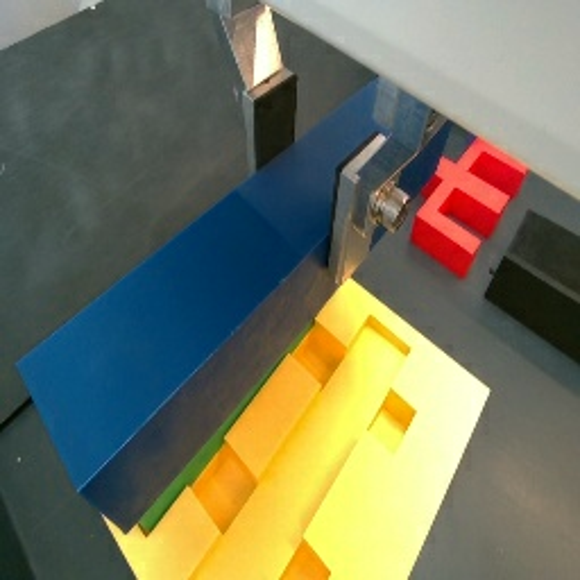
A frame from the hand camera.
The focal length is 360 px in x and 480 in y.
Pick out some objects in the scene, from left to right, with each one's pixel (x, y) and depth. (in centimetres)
1. green plastic piece: [193, 470], 24.1 cm
2. red plastic block: [465, 198], 40.8 cm
3. black rectangular block: [538, 279], 32.0 cm

